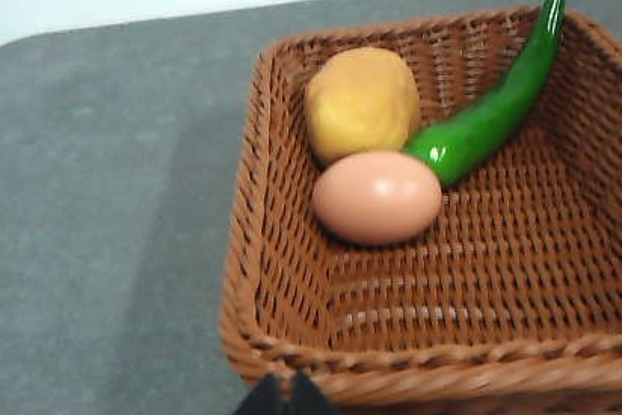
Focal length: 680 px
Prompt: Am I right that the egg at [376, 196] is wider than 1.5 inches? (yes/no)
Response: yes

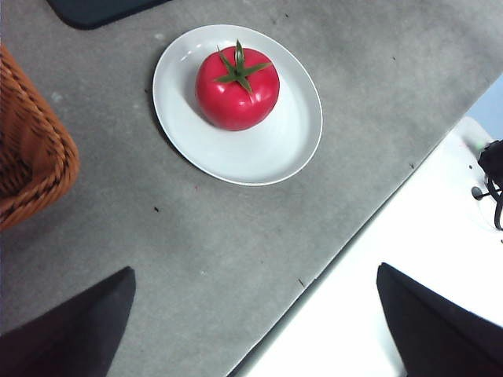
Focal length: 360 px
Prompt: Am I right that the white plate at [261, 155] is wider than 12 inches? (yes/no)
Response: no

